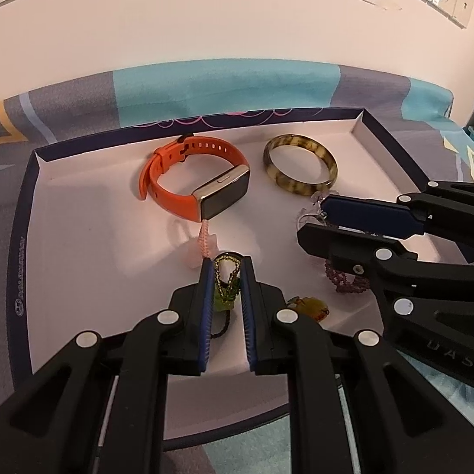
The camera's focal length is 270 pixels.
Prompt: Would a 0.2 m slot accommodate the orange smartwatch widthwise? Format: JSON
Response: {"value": true}

